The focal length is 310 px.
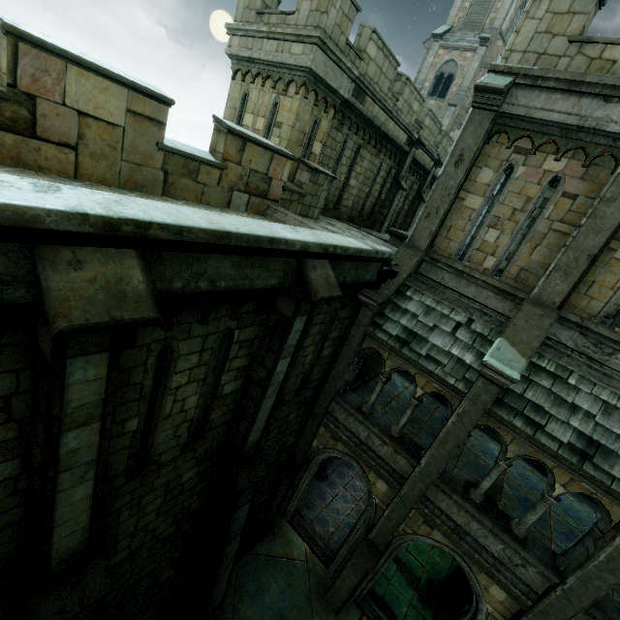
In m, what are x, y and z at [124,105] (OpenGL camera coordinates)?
(-3.20, 3.54, -5.35)

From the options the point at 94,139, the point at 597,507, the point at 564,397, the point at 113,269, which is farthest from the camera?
the point at 597,507

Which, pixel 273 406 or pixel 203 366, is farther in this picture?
pixel 273 406

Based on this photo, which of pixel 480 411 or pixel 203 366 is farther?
pixel 480 411

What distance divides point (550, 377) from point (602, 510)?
2.58 meters

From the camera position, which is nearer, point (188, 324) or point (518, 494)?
point (188, 324)

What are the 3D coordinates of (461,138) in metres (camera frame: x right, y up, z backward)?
(3.67, 4.16, -7.51)

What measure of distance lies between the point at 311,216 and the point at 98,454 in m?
8.81

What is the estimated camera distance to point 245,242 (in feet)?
12.3

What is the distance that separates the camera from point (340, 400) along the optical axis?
356 inches

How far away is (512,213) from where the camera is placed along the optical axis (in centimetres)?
726

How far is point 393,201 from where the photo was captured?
15648 millimetres

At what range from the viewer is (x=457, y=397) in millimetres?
7305

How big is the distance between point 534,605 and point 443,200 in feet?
30.1

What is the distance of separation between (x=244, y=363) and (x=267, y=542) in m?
8.48

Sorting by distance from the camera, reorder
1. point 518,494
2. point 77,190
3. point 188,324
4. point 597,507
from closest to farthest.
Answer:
point 77,190
point 188,324
point 518,494
point 597,507

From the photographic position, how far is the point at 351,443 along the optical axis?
890 centimetres

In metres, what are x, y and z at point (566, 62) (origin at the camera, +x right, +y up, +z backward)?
(5.21, 5.04, -6.31)

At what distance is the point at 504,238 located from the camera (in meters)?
7.41

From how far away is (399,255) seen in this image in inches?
330

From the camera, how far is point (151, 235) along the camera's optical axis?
2854 mm

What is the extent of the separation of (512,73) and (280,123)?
20.4 ft

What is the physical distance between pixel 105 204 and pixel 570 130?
859cm
